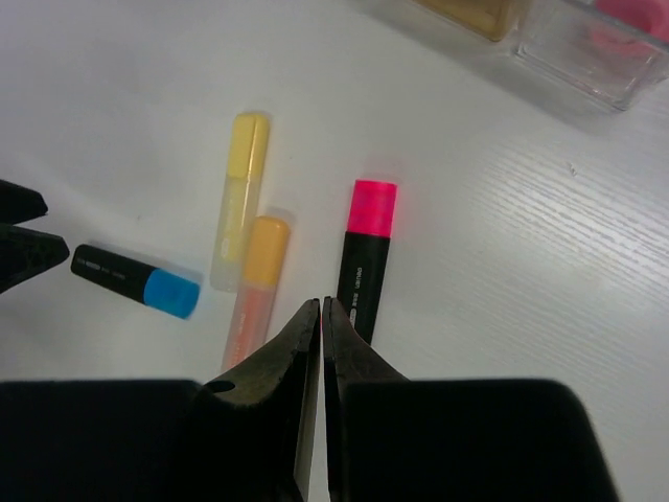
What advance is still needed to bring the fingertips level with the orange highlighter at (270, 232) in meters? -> 0.094 meters.
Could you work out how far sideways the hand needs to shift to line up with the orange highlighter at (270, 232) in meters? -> Left 0.035 meters.
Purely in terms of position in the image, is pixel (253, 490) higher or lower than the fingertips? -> Lower.
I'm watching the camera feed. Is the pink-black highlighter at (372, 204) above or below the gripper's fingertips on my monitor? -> Above.
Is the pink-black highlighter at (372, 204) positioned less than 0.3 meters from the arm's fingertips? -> Yes.
